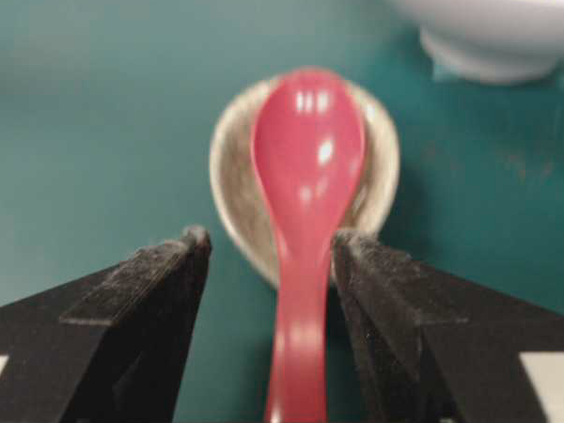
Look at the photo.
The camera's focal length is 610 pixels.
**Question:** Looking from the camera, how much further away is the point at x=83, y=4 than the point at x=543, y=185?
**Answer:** 7.8 cm

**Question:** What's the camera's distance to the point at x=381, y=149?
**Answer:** 21.2 cm

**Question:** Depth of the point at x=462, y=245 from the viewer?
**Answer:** 21.6 cm

